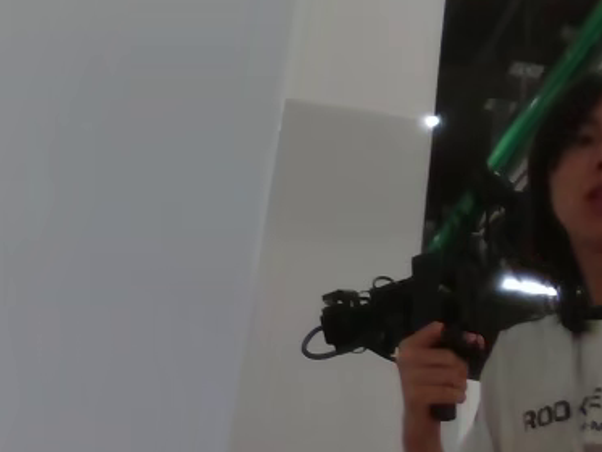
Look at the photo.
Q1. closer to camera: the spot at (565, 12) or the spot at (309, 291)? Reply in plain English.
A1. For the spot at (565, 12) versus the spot at (309, 291), closer to the camera is the spot at (309, 291).

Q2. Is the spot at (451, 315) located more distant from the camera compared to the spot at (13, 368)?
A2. Yes

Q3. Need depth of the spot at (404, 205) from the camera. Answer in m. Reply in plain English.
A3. The spot at (404, 205) appears at a camera distance of 2.093 metres.

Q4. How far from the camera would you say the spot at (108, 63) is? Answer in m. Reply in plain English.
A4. The spot at (108, 63) is at a depth of 0.932 metres.

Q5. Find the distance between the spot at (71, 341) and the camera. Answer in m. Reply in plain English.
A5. The distance between the lens and the spot at (71, 341) is 0.832 metres.

